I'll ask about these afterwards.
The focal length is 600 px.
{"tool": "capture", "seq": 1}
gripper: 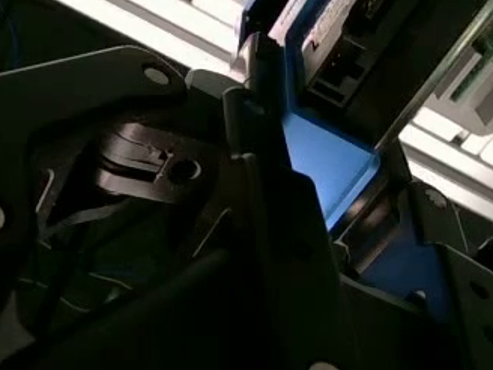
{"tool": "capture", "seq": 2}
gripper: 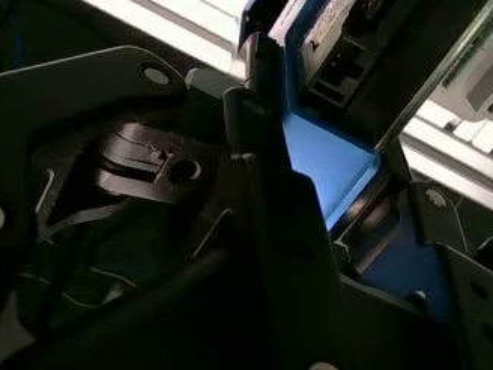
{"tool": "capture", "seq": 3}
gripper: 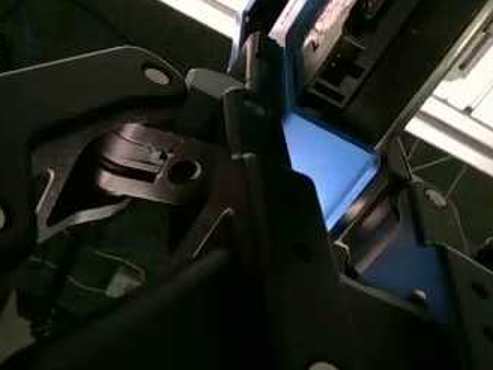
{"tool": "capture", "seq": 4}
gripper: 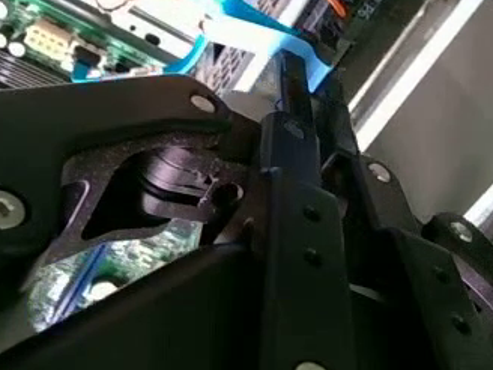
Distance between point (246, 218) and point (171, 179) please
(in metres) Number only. 0.019
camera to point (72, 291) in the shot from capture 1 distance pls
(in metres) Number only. 1.601
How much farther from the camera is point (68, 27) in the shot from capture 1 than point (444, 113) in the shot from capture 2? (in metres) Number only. 0.817
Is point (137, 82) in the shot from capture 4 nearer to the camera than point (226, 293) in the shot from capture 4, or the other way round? point (226, 293) in the shot from capture 4
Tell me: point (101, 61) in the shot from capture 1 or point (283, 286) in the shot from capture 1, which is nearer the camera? point (283, 286) in the shot from capture 1
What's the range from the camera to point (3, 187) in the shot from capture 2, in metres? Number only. 0.074
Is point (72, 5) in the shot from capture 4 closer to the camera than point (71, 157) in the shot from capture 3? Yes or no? no
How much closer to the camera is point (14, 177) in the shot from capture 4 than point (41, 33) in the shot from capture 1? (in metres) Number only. 1.145
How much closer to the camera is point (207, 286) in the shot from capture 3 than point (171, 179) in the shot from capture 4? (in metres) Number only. 0.029
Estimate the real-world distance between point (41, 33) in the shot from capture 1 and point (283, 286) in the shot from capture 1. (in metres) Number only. 1.265
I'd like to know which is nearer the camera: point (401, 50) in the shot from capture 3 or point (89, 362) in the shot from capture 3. point (89, 362) in the shot from capture 3
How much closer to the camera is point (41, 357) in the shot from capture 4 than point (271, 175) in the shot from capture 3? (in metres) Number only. 0.032
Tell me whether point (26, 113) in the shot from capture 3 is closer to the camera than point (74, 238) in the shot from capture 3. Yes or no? yes
